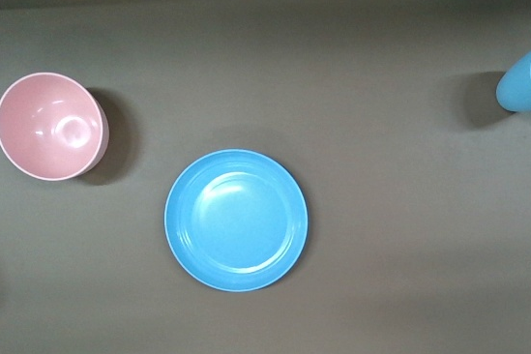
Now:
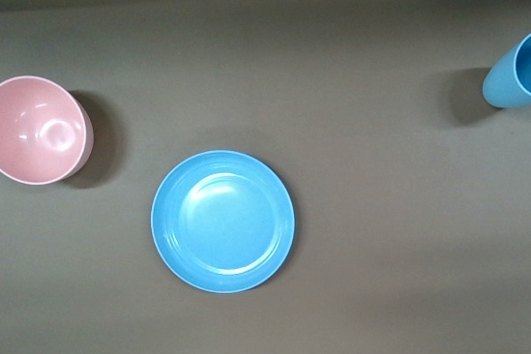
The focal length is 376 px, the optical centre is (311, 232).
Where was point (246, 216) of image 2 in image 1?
[259, 215]
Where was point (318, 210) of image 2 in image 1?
[331, 210]
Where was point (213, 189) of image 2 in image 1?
[226, 187]
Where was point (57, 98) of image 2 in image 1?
[74, 94]
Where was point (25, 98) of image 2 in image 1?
[43, 94]
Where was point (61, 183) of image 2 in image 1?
[75, 179]
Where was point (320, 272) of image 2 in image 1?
[332, 272]
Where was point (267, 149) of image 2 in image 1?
[281, 149]
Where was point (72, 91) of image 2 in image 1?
[88, 88]
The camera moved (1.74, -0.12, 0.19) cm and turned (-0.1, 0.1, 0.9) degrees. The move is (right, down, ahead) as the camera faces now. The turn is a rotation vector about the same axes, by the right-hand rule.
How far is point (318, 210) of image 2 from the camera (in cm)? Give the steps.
In image 1: (331, 210)
Lens distortion: small
With the camera's turn undone = (331, 210) rotated by (0.1, -0.1, -0.9) degrees = (330, 209)
Parallax in x = 330 - 318 = 12 px
Pixels from centre = 330 - 311 = 19 px
Depth = (focal length × move right - pixels from centre × move ahead) / parallax = (376 × 1.74 - 19 × 0.19) / 12 = (654.24 - 3.61) / 12 = 650.63 / 12 = 54.2 cm
